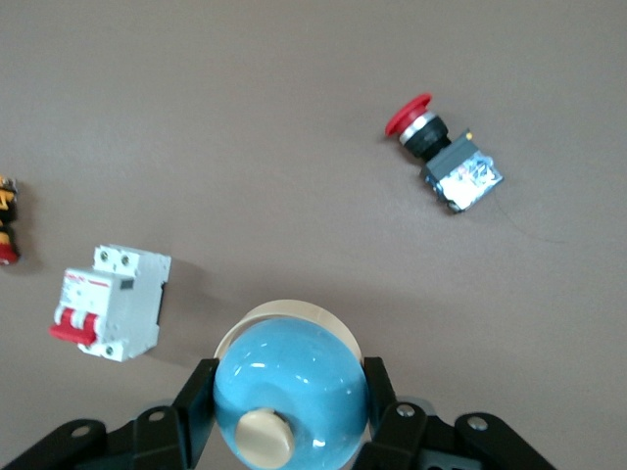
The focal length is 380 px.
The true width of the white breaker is 7.0 cm.
